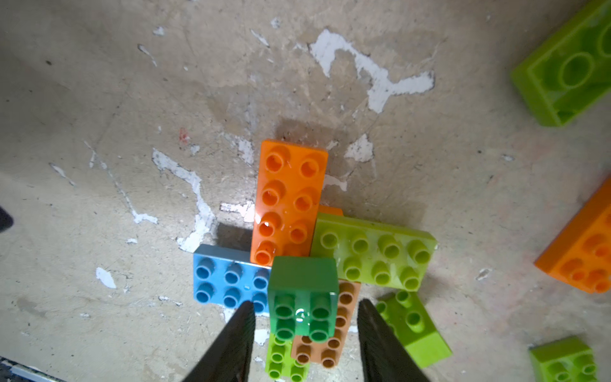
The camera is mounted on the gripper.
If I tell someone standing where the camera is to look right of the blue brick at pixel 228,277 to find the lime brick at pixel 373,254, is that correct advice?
yes

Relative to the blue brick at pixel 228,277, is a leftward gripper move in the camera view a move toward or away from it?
toward

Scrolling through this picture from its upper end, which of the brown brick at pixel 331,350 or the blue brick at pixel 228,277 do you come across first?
the blue brick

